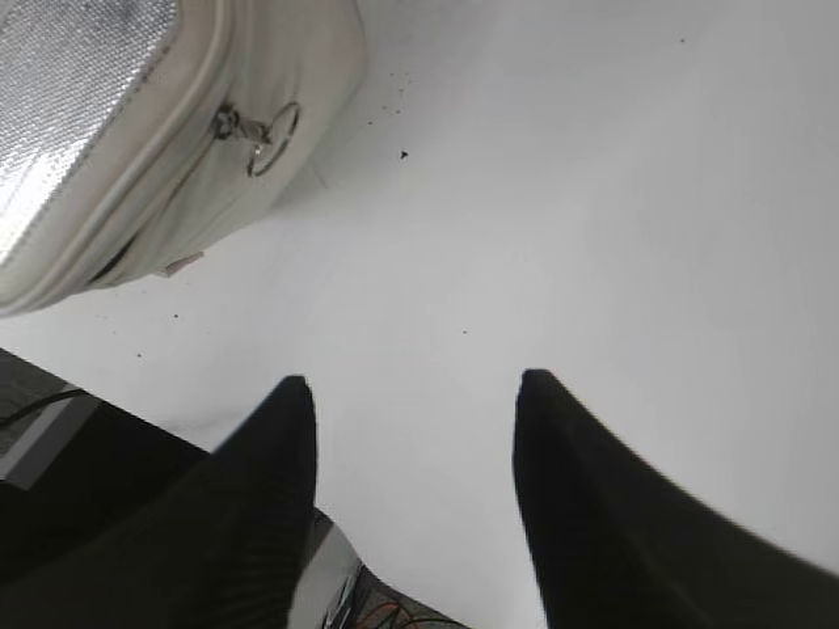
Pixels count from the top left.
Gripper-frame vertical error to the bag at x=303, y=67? 4.9 centimeters up
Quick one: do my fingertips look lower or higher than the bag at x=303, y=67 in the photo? Lower
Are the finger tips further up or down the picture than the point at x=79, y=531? Up
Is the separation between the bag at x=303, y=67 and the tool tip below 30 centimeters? Yes
